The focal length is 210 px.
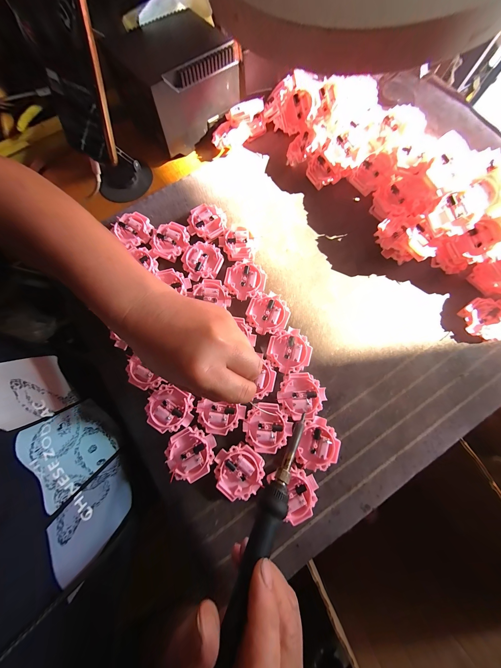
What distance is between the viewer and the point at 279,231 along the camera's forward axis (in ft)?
1.010

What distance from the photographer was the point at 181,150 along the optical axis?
33.2cm

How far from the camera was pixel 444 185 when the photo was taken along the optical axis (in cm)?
25.0

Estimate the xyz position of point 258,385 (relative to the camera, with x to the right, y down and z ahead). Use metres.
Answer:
(0.009, 0.060, 0.249)

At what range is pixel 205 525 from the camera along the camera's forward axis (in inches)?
9.20

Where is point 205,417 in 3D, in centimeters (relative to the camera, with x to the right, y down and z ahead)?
(-5.1, 9.5, 24.4)

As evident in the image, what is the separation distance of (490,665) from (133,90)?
3.520 ft

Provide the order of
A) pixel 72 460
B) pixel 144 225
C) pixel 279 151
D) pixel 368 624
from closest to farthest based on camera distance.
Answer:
pixel 72 460, pixel 144 225, pixel 279 151, pixel 368 624

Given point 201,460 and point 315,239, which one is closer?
point 201,460

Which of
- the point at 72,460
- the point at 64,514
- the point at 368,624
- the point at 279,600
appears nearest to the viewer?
the point at 279,600

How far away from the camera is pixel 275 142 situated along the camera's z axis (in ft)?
1.139

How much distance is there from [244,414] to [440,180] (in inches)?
13.99

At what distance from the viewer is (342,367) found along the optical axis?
0.269 metres

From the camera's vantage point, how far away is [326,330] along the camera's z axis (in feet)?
0.913

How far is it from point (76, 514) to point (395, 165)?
0.517 metres

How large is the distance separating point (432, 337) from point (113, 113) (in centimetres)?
58.2

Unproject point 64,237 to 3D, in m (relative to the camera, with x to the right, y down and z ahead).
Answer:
(-0.150, -0.077, 0.173)

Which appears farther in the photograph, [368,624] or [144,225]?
[368,624]

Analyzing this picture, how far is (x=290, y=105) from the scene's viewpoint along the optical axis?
0.310m

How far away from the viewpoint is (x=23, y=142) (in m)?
0.345

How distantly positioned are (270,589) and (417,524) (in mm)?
770

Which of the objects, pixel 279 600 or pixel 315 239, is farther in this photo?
pixel 315 239

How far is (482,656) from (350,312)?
62.7 centimetres
